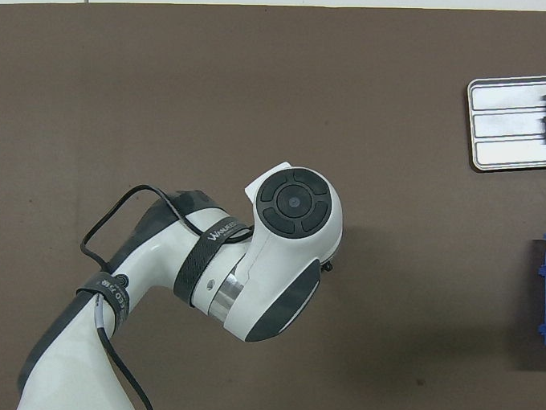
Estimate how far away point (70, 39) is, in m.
0.880
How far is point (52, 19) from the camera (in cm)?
88.3
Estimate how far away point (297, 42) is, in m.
0.884
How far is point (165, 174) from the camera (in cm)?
86.5
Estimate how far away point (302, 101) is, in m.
0.877
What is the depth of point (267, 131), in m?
0.874
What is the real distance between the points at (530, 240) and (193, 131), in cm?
55.5
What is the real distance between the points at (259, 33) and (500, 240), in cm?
50.4
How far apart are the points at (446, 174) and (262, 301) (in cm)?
47.3
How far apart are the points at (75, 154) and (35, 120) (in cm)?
9.2
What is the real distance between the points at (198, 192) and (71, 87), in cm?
46.9
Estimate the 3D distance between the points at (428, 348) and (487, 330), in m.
0.095
